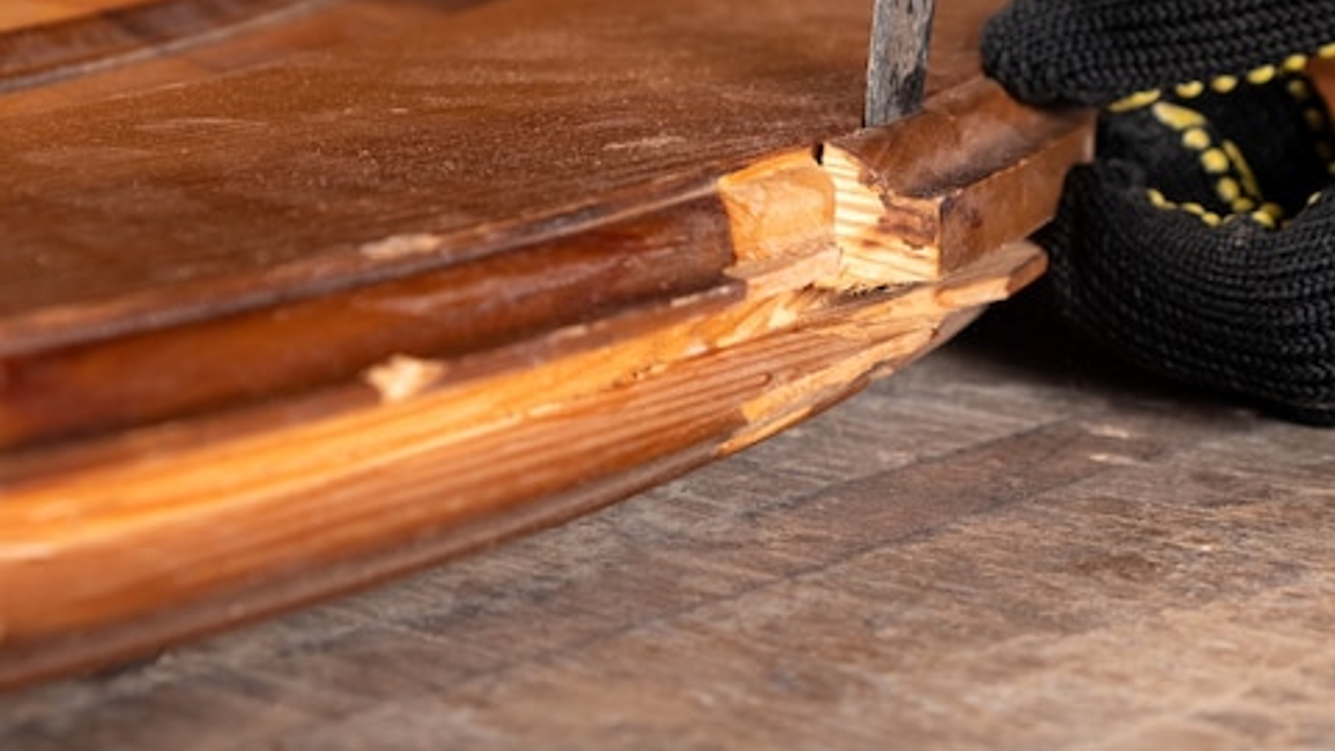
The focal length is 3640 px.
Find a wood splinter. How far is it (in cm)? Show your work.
Pixel: (949, 184)
Endpoints: (838, 235), (1091, 118)
Apparent span = sqrt((1091 - 838)^2 + (235 - 118)^2) = 279 px
Actual span: about 4.5 cm
Depth = focal length * actual span / apparent span = 3640 * 4.5 / 279 = 58.7 cm
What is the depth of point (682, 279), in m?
0.544
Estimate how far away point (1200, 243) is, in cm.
62.0
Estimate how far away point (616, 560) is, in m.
0.558
